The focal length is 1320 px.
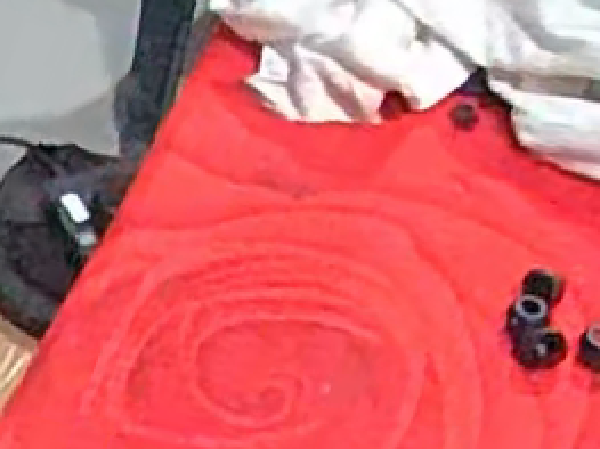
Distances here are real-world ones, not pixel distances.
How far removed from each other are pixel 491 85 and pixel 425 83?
0.03 meters

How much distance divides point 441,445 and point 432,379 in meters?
0.03

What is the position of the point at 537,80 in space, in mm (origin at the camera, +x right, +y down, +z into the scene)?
(96, -58, 530)

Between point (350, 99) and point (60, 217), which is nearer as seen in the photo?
point (350, 99)

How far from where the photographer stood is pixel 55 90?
1.67 metres

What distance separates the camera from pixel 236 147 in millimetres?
531

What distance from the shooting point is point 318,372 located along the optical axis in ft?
1.44

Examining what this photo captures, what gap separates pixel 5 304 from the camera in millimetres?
860

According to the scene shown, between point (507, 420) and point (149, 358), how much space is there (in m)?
0.12

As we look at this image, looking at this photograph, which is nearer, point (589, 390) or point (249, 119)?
point (589, 390)

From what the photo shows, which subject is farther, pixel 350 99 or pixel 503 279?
pixel 350 99

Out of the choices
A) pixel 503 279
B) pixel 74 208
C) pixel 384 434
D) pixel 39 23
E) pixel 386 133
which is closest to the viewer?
pixel 384 434

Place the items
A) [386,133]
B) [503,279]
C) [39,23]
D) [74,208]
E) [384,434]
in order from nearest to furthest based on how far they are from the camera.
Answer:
[384,434]
[503,279]
[386,133]
[74,208]
[39,23]

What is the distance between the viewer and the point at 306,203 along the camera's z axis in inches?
20.20

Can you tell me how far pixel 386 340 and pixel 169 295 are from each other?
76 mm

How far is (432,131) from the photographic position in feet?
1.77

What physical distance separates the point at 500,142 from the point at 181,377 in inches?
6.96

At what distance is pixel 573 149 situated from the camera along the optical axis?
515 millimetres

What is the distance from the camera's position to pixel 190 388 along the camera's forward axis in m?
0.43

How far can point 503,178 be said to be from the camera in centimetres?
51.6

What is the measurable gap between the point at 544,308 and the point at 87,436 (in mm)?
159

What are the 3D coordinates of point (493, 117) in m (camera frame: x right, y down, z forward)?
(0.080, -0.044, 0.542)

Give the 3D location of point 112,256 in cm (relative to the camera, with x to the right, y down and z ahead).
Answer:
(-6.5, 1.1, 46.7)
